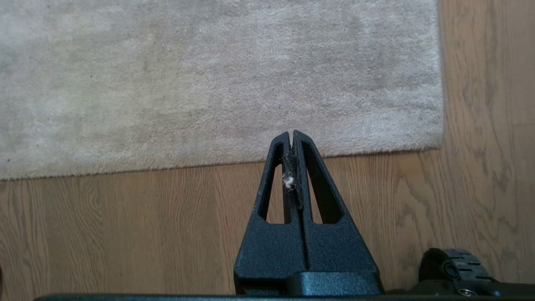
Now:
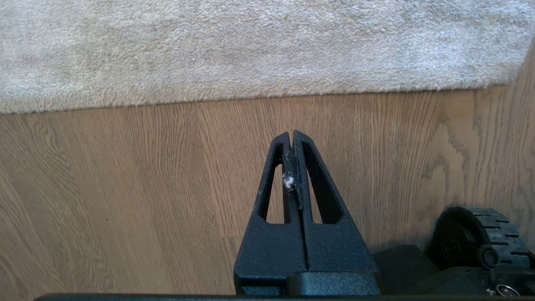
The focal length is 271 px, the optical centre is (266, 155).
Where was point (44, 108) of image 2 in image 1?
[97, 171]
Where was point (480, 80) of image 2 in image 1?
[416, 144]
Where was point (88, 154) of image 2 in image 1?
[121, 209]
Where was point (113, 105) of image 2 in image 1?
[150, 168]
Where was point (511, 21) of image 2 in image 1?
[426, 107]
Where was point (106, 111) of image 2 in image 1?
[143, 173]
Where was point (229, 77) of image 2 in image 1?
[239, 146]
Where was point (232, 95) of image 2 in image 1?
[241, 159]
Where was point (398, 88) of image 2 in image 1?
[361, 151]
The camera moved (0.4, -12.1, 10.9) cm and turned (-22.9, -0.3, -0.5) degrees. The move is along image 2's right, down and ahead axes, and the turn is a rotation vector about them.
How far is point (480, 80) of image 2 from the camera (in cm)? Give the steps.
In image 1: (416, 144)
Lens distortion: small
With the camera's turn undone = (416, 144) rotated by (22.9, 0.3, 0.5) degrees = (434, 29)
Shift in y = 29 − 80 = -51 px
Pixels from centre = 29 − 155 = -126 px
Depth = (focal length × move down − pixels from centre × move ahead) / shift = (271 × (-12.1) − (-126) × 10.9) / (-51) = (-3279.1 − (-1373.4)) / (-51) = -1905.7 / (-51) = 37.4 cm
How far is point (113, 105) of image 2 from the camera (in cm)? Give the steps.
In image 1: (150, 168)
Lens distortion: small
With the camera's turn undone = (150, 168) rotated by (22.9, 0.3, 0.5) degrees = (145, 55)
Shift in y = 55 − 105 = -50 px
Pixels from centre = 55 − 155 = -100 px
Depth = (focal length × move down − pixels from centre × move ahead) / shift = (271 × (-12.1) − (-100) × 10.9) / (-50) = (-3279.1 − (-1090)) / (-50) = -2189.1 / (-50) = 43.8 cm
